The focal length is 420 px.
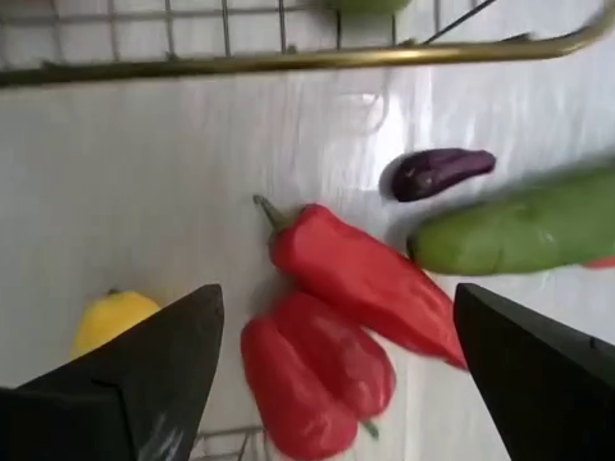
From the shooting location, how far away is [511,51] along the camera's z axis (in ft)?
0.725

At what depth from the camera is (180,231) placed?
225 mm

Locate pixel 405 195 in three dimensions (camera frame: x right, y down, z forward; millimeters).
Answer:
(50, -18, 214)

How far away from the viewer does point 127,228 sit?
0.224 metres

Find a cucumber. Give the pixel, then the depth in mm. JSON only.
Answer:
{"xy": [564, 210], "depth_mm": 201}

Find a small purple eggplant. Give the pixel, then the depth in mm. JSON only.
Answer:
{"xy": [437, 172], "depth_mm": 209}

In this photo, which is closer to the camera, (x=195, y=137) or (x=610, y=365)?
(x=610, y=365)

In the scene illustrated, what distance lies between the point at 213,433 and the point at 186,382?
197 millimetres

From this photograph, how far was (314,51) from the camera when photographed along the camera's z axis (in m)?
0.215

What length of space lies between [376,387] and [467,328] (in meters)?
0.100

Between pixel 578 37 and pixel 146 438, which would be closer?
pixel 146 438

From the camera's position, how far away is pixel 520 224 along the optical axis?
202mm

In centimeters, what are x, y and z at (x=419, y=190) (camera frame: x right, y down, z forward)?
(5.6, -2.0, 21.0)

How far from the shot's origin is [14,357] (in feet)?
0.775

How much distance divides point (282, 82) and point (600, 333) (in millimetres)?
242

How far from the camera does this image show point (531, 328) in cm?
7.8

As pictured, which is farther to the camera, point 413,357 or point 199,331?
point 413,357

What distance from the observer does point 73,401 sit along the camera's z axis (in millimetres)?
47

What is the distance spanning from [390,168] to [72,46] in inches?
6.99
